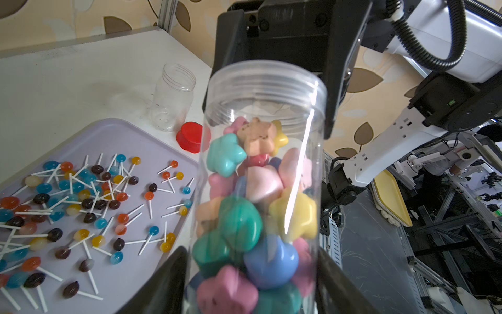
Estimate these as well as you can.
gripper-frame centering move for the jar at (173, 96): Left 15.2 centimeters, up 3.1 centimeters.
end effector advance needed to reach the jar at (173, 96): 29.8 centimeters.
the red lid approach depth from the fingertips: 31.8 centimeters.
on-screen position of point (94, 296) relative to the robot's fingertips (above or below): Below.
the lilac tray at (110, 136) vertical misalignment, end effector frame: Down 3.2 centimeters.
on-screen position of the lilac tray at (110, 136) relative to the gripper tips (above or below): Above.
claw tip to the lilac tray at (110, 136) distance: 37.1 centimeters.
